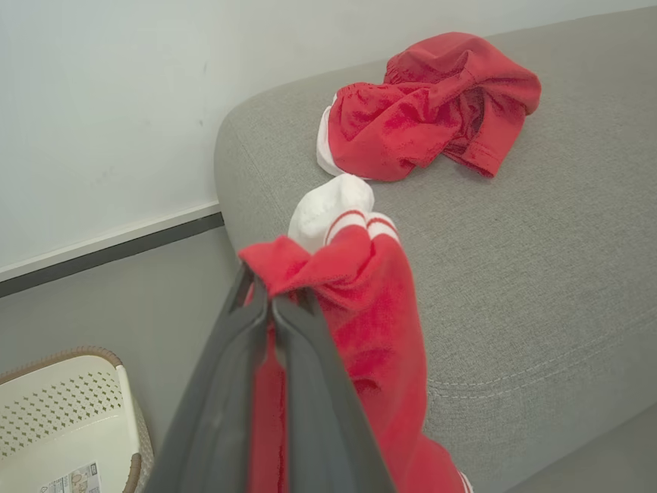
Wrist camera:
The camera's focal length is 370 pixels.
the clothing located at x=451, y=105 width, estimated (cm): 18.7
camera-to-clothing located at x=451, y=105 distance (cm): 32.1
